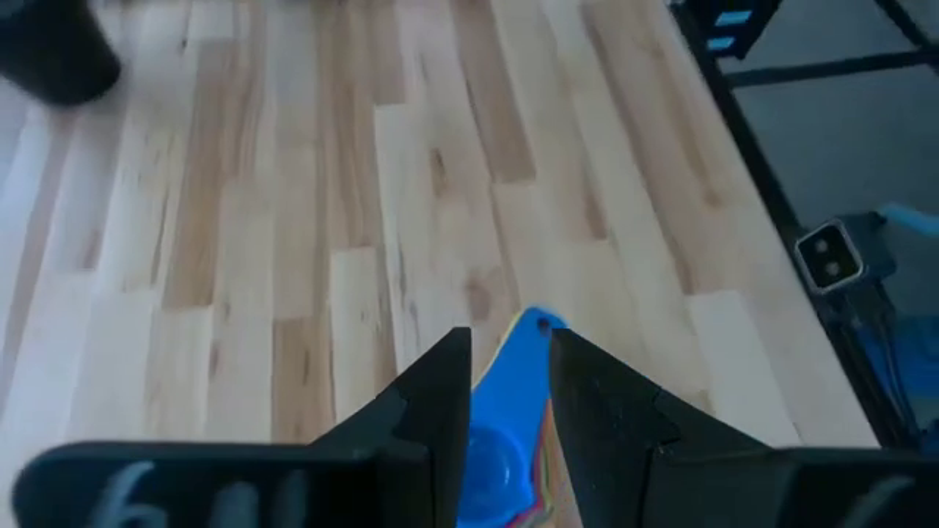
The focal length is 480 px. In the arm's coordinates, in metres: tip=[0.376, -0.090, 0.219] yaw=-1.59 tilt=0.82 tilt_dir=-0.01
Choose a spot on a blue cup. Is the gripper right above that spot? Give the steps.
Blue cup: at (506, 427)
Spot straight below the gripper: (495, 440)
Gap right in the image ≈ 0.006 m
Gap up in the image ≈ 0.006 m
Image right, in the arm's axes = (cos(yaw), sin(yaw)) = (cos(-1.59), sin(-1.59)) = (-0.019, -1.000)
Image up, in the arm's axes = (-sin(yaw), cos(yaw)) = (1.000, -0.019)
Move = gap right · image right + gap up · image up = 0.006 · (-0.019, -1.000) + 0.006 · (1.000, -0.019) = (0.006, -0.006) m
New position = tip + move = (0.376, -0.090) + (0.006, -0.006) = (0.382, -0.096) m
Length of the move = √(0.006² + (-0.006)²) = 0.008 m
Lined up (within 0.02 m)? 0.008 < 0.02, so yes
